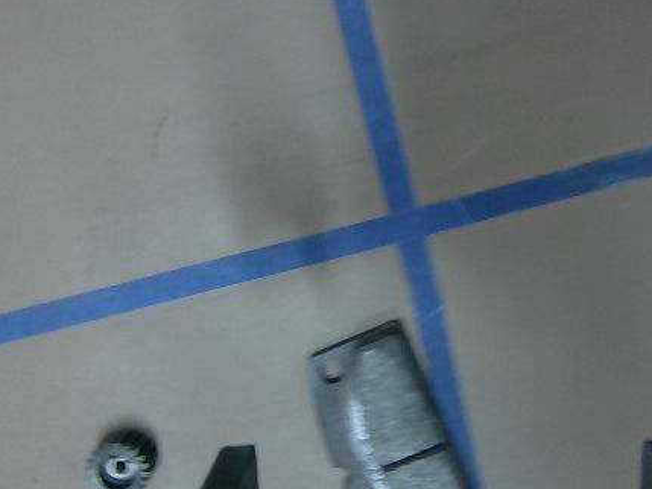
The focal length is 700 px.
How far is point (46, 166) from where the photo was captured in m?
0.237

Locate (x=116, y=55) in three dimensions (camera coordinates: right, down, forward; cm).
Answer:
(-6.6, -6.0, 22.8)

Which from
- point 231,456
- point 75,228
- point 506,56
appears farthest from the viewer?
point 75,228

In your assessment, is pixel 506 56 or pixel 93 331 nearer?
pixel 506 56

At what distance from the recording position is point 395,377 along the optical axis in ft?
0.773

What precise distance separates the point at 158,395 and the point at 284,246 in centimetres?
6.9

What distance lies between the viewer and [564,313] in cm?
23.7

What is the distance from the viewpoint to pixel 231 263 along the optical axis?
0.240 m

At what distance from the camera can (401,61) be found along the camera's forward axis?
22.2 centimetres

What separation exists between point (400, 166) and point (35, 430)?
0.514 feet

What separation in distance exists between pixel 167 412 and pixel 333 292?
72 mm

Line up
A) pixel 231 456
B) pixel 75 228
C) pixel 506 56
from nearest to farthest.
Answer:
pixel 231 456 → pixel 506 56 → pixel 75 228

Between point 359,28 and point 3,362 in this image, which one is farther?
point 3,362

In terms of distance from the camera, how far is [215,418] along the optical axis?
253 mm

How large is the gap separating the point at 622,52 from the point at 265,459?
0.604 feet

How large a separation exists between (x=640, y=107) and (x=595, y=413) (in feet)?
0.354

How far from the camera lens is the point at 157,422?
0.255m

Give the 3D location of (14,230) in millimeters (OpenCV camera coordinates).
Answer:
(-102, -5, 243)

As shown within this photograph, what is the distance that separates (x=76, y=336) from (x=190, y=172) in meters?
0.069

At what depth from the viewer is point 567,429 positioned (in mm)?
246

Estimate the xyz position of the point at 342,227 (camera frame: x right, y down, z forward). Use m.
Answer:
(0.006, -0.006, 0.235)

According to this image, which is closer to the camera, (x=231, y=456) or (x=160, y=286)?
(x=231, y=456)

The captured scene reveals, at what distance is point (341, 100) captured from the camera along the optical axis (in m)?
0.226
